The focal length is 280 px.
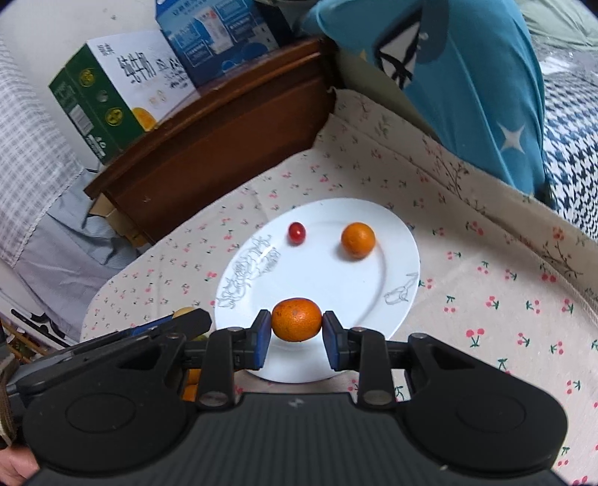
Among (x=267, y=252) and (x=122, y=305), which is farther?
(x=122, y=305)

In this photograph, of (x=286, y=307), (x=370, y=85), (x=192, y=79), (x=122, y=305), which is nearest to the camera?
(x=286, y=307)

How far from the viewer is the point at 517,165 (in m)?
0.144

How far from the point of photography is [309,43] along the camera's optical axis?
0.316 metres

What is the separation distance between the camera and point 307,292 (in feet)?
0.844

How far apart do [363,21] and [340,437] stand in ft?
1.000

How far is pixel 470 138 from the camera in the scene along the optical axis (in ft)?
0.514

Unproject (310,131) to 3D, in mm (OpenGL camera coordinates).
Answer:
(25, 193, -424)

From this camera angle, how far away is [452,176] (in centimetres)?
20.3

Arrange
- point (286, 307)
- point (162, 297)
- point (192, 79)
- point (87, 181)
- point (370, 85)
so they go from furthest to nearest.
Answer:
point (87, 181) > point (192, 79) > point (162, 297) > point (370, 85) > point (286, 307)

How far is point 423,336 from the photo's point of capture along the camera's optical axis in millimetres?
87

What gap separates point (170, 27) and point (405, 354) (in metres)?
0.730

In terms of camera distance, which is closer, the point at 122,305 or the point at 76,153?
the point at 122,305

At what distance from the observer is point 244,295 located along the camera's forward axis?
0.929 feet

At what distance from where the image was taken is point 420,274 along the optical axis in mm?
219

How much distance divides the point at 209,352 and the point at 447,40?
0.207 meters

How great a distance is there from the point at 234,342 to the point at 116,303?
0.418 m

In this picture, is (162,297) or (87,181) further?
(87,181)

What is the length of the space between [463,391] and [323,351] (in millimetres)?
160

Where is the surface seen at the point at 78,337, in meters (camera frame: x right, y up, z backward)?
(-0.706, -0.281, -0.672)

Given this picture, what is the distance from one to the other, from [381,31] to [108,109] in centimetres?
39.1

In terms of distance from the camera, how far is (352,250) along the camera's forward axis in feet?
0.800

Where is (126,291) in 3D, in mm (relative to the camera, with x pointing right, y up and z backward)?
(-288, -69, -409)
